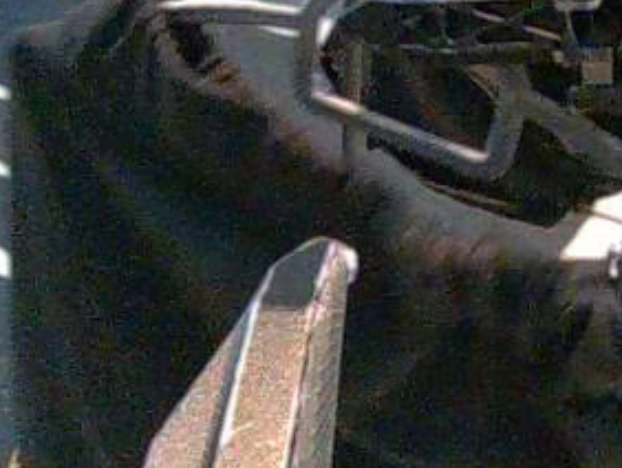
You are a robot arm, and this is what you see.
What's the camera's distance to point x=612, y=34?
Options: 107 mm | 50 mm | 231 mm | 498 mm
231 mm
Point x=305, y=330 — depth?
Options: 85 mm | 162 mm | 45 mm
85 mm
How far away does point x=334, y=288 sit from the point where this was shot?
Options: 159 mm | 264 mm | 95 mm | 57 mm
95 mm
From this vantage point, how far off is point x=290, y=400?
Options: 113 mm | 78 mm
78 mm
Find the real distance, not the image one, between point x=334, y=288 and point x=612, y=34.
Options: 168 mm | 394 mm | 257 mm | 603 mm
168 mm
